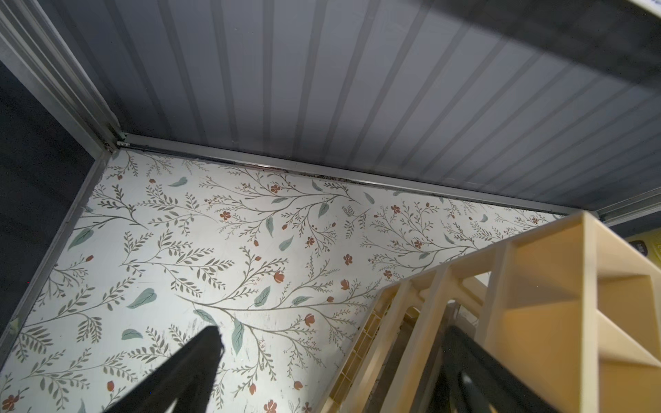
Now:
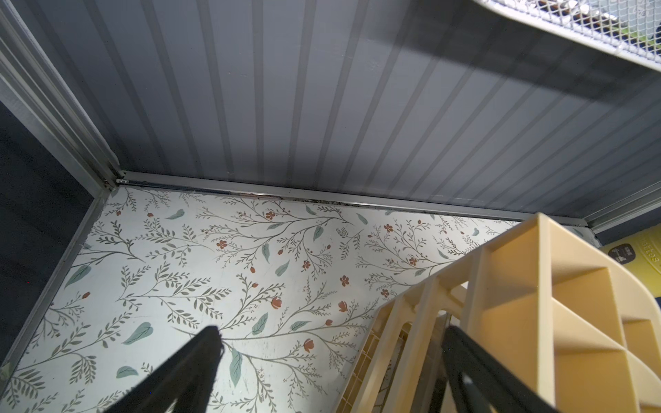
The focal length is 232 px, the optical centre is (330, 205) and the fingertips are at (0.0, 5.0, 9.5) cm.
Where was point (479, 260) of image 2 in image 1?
[503, 256]
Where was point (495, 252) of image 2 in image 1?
[522, 248]
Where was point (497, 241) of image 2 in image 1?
[525, 236]
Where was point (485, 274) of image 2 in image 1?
[510, 271]
